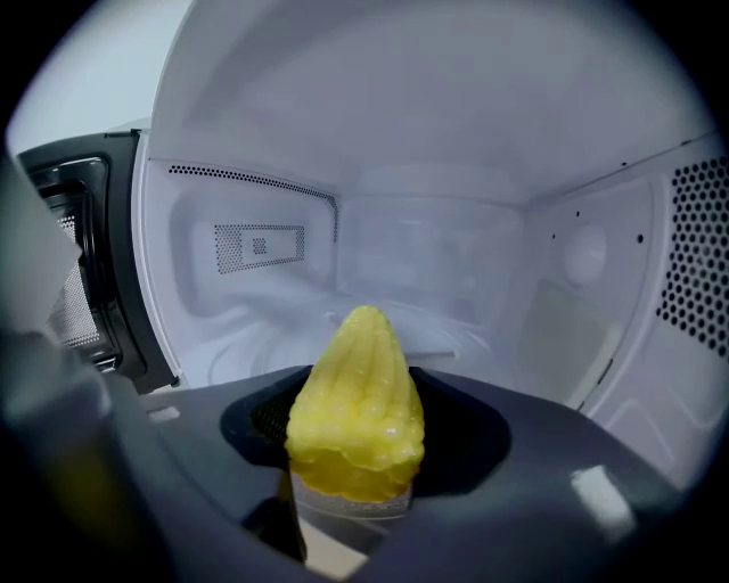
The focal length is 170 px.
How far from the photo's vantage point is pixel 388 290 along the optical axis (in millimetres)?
291

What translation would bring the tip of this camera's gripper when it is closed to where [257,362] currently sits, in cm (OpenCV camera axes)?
(-9.0, 1.6, 2.7)

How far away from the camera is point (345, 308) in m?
0.256

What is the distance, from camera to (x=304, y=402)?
6.4 cm

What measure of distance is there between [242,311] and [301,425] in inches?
7.01

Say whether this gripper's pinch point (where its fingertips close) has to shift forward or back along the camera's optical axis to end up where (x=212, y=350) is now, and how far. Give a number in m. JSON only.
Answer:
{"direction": "forward", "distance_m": 0.028}

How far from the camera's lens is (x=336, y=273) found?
0.340 m

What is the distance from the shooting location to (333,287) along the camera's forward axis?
0.332m

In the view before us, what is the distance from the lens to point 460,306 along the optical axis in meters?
0.237

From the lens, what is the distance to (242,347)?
0.483 ft

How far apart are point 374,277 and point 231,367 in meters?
0.243

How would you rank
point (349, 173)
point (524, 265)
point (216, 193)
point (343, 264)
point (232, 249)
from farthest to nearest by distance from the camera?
1. point (343, 264)
2. point (349, 173)
3. point (524, 265)
4. point (232, 249)
5. point (216, 193)

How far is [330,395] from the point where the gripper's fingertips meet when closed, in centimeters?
4.1

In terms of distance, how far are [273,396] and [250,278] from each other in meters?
0.186

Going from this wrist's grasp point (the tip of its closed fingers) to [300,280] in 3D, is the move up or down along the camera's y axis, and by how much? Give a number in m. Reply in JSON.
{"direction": "up", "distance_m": 0.063}

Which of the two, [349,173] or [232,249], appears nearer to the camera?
[232,249]

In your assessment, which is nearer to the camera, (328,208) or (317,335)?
(317,335)

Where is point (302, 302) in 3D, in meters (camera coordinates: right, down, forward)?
(-0.100, 0.025, 0.264)

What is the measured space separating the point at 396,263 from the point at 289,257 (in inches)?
6.85

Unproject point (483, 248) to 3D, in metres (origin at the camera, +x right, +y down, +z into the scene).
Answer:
(0.172, -0.055, 0.219)

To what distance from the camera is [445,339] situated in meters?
0.193

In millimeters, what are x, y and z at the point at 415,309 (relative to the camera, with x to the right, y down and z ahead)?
(78, 35, 262)

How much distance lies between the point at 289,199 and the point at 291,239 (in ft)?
0.196

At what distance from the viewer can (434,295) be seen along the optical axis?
25.6 cm

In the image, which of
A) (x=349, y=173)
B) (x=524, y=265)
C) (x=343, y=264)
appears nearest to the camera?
(x=524, y=265)

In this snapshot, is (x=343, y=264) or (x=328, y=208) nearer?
(x=328, y=208)

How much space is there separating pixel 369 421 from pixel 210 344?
0.179 metres
